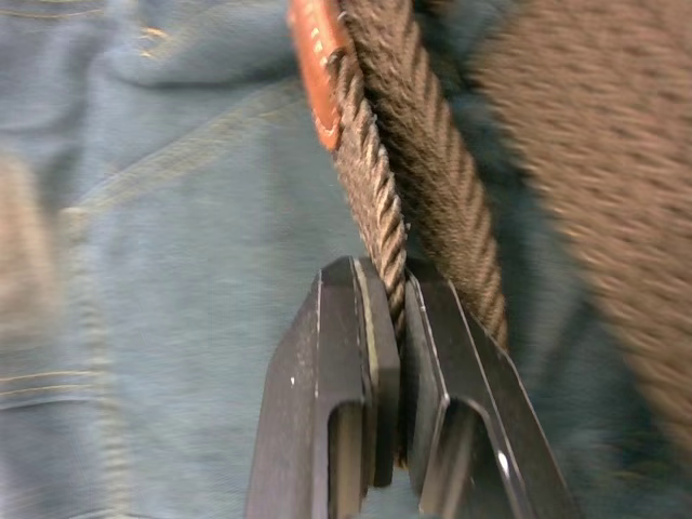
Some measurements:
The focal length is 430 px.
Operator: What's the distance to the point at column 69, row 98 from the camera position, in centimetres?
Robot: 23.4cm
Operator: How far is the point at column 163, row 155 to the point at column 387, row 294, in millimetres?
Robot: 167mm
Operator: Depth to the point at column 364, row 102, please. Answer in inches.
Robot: 3.3in
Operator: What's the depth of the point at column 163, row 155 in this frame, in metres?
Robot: 0.202m
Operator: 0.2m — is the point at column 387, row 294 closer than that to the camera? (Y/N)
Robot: Y
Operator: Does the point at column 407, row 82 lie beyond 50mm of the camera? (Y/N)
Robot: Y
